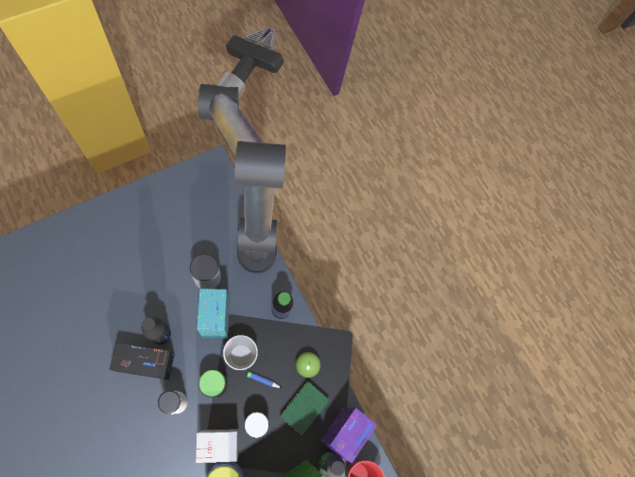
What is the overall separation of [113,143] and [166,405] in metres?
1.382

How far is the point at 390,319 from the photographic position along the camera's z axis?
222.5cm

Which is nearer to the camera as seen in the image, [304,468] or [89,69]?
[304,468]

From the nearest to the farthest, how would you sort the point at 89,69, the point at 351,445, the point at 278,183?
1. the point at 278,183
2. the point at 351,445
3. the point at 89,69

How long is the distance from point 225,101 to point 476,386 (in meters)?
1.661

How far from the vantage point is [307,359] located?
1.279 meters

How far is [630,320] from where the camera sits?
2.365 metres

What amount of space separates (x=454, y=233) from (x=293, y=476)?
1.543 m

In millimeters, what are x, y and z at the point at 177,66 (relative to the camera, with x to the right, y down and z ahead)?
(-714, -871, 2505)

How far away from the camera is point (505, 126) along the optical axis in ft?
8.615

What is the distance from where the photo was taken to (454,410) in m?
2.135

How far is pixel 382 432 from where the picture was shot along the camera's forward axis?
2.067m

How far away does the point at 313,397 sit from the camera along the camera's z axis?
4.184 ft

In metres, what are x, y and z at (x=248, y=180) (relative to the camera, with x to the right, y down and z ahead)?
(-0.131, -0.109, 0.932)

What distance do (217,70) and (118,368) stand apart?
1.774m

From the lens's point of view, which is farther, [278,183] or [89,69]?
[89,69]

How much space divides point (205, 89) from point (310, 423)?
85.7cm

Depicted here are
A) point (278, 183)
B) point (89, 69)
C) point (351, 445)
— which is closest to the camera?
point (278, 183)

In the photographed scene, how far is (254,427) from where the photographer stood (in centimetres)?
116.9

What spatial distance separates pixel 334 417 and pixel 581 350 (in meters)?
1.499

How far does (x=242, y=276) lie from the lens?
138.5 cm

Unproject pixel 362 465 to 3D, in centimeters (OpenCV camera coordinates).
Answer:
(11.1, 56.7, 126.4)
